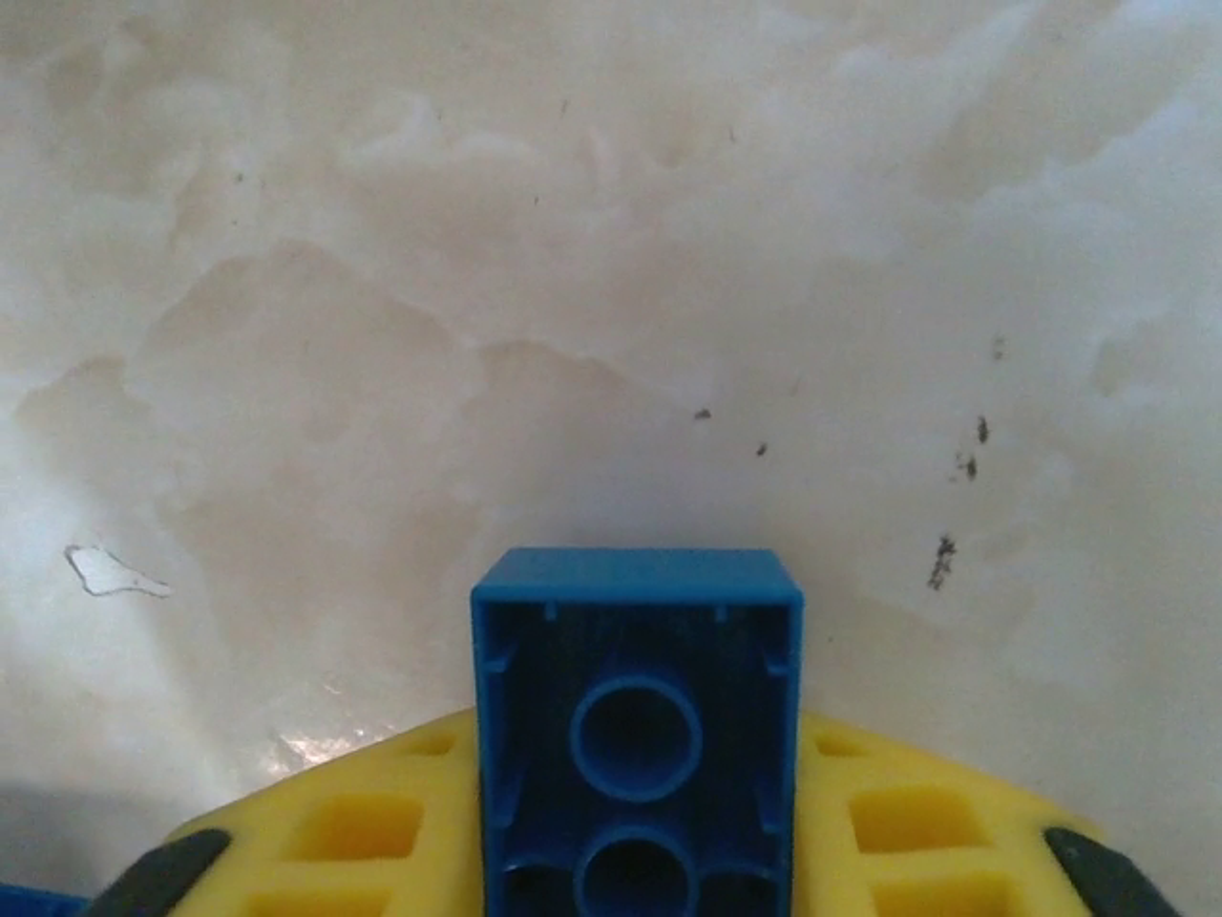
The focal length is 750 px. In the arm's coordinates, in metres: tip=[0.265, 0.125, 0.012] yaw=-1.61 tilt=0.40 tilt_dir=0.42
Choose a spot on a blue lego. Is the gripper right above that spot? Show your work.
Blue lego: at (638, 673)
Spot straight below the gripper: (616, 750)
Gap right in the picture ≈ 0.005 m
Gap up in the picture ≈ 0.018 m
Picture right, in the arm's axes = (cos(yaw), sin(yaw)) = (cos(-1.61), sin(-1.61)) = (-0.039, -0.999)
Picture up, in the arm's axes = (-sin(yaw), cos(yaw)) = (0.999, -0.039)
Move = gap right · picture right + gap up · picture up = 0.005 · (-0.039, -0.999) + 0.018 · (0.999, -0.039) = (0.018, -0.006) m
Goal = tip + move = (0.265, 0.125) + (0.018, -0.006) = (0.283, 0.119) m
Distance to move = √(0.018² + (-0.006)²) = 0.019 m
Lined up (within 0.02 m)? 0.019 < 0.02, so yes
